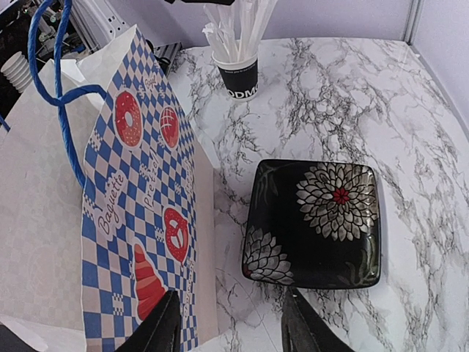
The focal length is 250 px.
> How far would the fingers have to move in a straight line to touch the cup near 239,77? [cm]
approximately 43.0 centimeters
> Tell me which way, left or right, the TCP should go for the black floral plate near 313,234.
right
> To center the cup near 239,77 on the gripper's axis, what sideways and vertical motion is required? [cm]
2.3 centimeters to the right, 5.4 centimeters up
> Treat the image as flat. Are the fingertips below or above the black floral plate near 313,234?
below
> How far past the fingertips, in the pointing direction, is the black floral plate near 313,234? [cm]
approximately 20.9 centimeters
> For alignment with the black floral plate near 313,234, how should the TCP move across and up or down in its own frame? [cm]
12.2 centimeters to the right, 14.0 centimeters down
